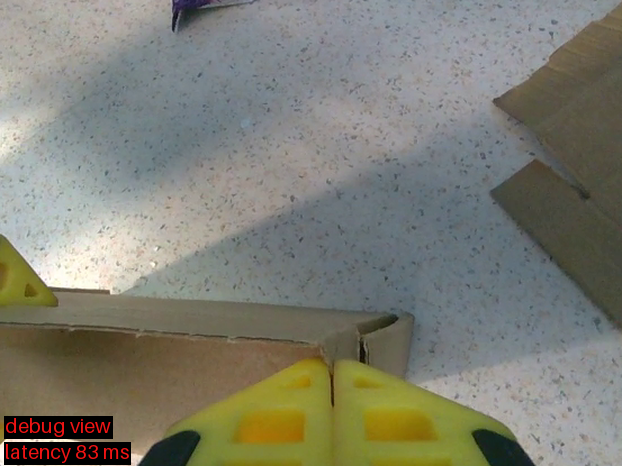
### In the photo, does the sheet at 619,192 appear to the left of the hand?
no

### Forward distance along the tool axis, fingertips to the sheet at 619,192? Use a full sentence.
Moving straight along its axis, the tool tip reaches the level of the sheet at 619,192 after 15.3 centimetres.

